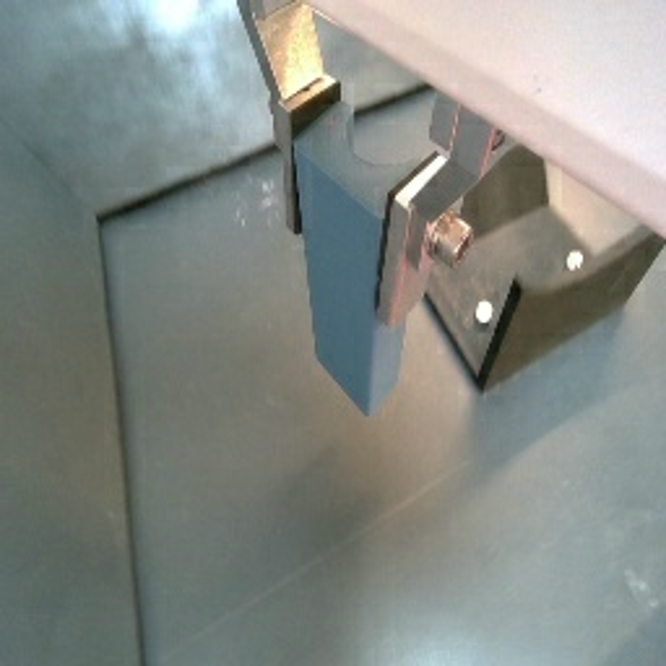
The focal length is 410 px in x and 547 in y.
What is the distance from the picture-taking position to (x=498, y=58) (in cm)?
6.6

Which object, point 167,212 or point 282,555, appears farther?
point 167,212

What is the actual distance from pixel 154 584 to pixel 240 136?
0.263 metres

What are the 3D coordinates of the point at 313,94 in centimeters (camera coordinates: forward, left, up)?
(13.6, 0.4, 6.1)

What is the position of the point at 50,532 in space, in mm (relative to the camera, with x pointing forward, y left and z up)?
(186, 127, -68)

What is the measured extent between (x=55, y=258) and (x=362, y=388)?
21.9 cm

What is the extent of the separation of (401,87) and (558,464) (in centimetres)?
28.1

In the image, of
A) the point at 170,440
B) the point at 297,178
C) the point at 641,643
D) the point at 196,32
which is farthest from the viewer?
the point at 196,32

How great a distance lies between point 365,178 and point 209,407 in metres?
0.166

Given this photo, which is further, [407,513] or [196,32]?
[196,32]

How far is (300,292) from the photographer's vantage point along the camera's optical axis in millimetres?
289

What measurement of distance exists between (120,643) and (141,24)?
0.320 m

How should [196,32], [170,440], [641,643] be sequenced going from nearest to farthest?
[641,643]
[170,440]
[196,32]

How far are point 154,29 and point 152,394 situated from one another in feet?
0.716

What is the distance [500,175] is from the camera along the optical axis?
29.2 centimetres

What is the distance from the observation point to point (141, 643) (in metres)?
0.194

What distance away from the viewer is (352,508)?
0.726 feet

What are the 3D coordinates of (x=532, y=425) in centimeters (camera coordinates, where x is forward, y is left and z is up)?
(23.7, -12.1, -3.9)

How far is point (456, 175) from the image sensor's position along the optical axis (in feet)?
0.357

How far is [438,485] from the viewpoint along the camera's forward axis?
22.5cm

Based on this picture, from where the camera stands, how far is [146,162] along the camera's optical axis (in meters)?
0.329

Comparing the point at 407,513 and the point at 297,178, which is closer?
the point at 297,178

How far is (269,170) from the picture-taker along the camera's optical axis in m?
0.349
